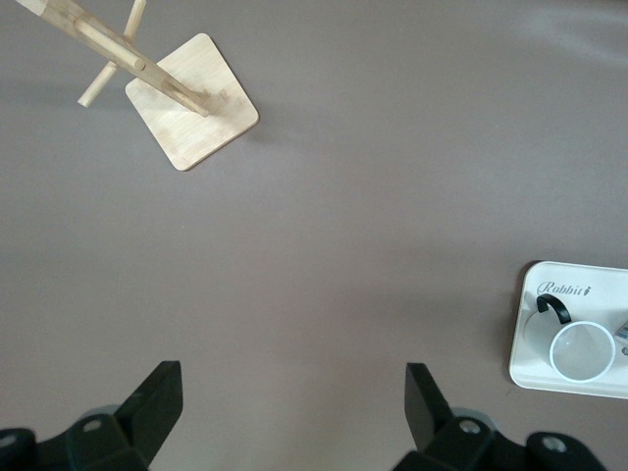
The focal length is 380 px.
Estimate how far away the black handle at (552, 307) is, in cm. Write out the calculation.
Actual size ~ 5.8 cm
Opposite edges: (536, 298), (571, 317)
Size in the image = sqrt((571 - 536)**2 + (317 - 298)**2) = 40 px
Depth = focal length * actual size / size in the image = 380 * 5.8 / 40 = 55.1 cm
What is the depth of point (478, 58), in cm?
59.1
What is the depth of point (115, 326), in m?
0.653
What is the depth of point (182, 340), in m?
0.654
